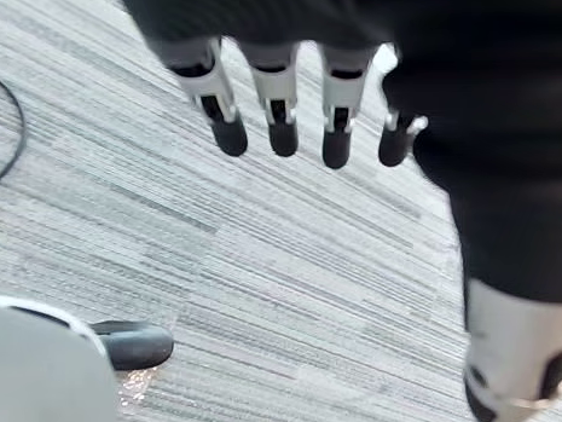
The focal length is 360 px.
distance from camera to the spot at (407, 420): 0.634 m
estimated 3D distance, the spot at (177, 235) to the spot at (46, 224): 0.169 m
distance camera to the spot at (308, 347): 0.614 m
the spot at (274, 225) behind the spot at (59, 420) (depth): 0.443 m
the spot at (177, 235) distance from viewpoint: 0.600 m
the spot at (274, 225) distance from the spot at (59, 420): 0.464 m
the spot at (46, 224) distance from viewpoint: 0.558 m
